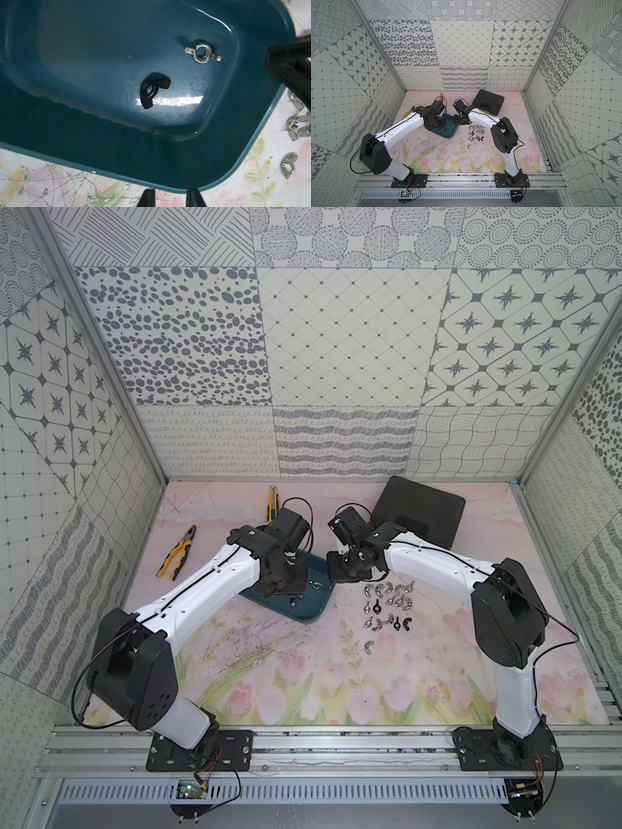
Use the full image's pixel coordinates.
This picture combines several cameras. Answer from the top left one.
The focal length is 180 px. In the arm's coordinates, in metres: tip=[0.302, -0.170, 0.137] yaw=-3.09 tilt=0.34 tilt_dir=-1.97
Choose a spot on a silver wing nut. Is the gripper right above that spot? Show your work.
Silver wing nut: pixel (201, 53)
Where the gripper would land: (156, 125)
Offset right in the image: about 0.051 m
Offset up in the image: about 0.075 m
Image right, in the arm's axes = (cos(yaw), sin(yaw)) = (cos(-3.09), sin(-3.09)) = (-0.999, -0.052)
Image up, in the arm's axes = (-sin(yaw), cos(yaw)) = (0.052, -0.999)
Move = offset right * image right + offset up * image up = 0.051 * (-0.999, -0.052) + 0.075 * (0.052, -0.999) = (-0.047, -0.078) m
New position = tip + move = (0.302, -0.170) + (-0.047, -0.078) = (0.255, -0.248) m
Length of the move = sqrt((-0.047)^2 + (-0.078)^2) = 0.091 m
Lined up (within 0.02 m)? 0.091 >= 0.02, so no
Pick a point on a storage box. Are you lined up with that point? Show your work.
Storage box: pixel (89, 30)
Where the gripper would land: (156, 125)
Offset right in the image: about -0.064 m
Offset up in the image: about 0.095 m
Image right, in the arm's axes = (cos(yaw), sin(yaw)) = (cos(-3.09), sin(-3.09)) = (-0.999, -0.052)
Image up, in the arm's axes = (-sin(yaw), cos(yaw)) = (0.052, -0.999)
Move = offset right * image right + offset up * image up = -0.064 * (-0.999, -0.052) + 0.095 * (0.052, -0.999) = (0.069, -0.092) m
New position = tip + move = (0.302, -0.170) + (0.069, -0.092) = (0.371, -0.262) m
Length of the move = sqrt(0.069^2 + (-0.092)^2) = 0.115 m
Lined up (within 0.02 m)? 0.115 >= 0.02, so no
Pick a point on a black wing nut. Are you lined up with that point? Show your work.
Black wing nut: pixel (151, 91)
Where the gripper would land: (156, 125)
Offset right in the image: about -0.004 m
Offset up in the image: about 0.038 m
Image right, in the arm's axes = (cos(yaw), sin(yaw)) = (cos(-3.09), sin(-3.09)) = (-0.999, -0.052)
Image up, in the arm's axes = (-sin(yaw), cos(yaw)) = (0.052, -0.999)
Move = offset right * image right + offset up * image up = -0.004 * (-0.999, -0.052) + 0.038 * (0.052, -0.999) = (0.006, -0.038) m
New position = tip + move = (0.302, -0.170) + (0.006, -0.038) = (0.308, -0.208) m
Length of the move = sqrt(0.006^2 + (-0.038)^2) = 0.038 m
Lined up (within 0.02 m)? 0.038 >= 0.02, so no
